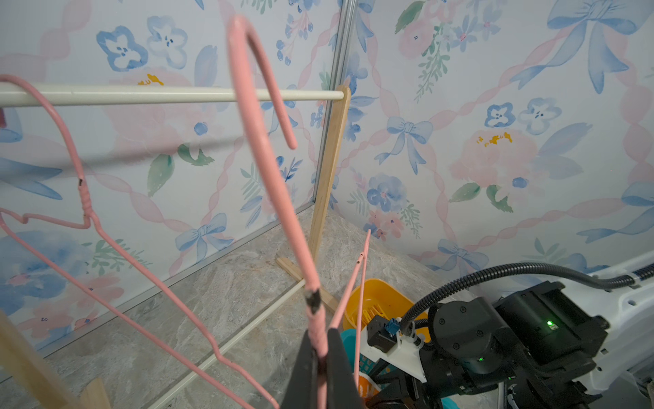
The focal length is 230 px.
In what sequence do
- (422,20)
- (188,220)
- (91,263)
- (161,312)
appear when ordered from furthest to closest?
(422,20)
(188,220)
(161,312)
(91,263)

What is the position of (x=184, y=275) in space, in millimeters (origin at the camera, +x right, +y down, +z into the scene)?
(-353, 160, 583)

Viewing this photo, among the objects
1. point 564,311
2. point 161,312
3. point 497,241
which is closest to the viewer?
point 564,311

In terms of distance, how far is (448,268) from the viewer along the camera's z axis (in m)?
0.785

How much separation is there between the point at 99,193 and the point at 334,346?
0.522 meters

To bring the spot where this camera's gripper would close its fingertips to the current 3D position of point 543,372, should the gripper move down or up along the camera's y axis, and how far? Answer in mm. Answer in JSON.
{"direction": "down", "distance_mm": 111}

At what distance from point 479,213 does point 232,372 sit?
734mm

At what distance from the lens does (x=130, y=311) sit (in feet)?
1.597

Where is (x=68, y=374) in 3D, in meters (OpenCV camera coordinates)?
(-0.434, 0.266, 0.390)

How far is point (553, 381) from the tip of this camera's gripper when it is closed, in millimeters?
316

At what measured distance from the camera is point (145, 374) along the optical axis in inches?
16.03

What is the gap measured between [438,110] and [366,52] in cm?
28.4

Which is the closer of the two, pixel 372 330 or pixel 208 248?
pixel 372 330

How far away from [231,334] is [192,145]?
15.50 inches

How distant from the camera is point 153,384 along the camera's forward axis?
1.305ft

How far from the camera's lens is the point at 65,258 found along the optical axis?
40.2 centimetres

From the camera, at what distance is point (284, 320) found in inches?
21.07

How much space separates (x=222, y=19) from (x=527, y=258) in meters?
0.938

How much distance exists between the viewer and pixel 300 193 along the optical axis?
92.0 cm

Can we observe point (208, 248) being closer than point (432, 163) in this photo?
Yes

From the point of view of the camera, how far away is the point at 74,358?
0.407 meters

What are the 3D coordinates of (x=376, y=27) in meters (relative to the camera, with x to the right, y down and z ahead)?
(0.161, -0.501, 0.676)

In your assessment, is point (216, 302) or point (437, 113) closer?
point (216, 302)

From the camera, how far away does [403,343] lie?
31.0 cm

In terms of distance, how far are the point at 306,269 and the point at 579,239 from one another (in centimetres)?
81.8

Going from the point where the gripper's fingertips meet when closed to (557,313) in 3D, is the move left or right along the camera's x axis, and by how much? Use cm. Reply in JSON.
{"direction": "right", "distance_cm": 26.3}

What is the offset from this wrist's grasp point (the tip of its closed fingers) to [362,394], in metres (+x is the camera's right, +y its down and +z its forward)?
(0.062, 0.215, 0.253)
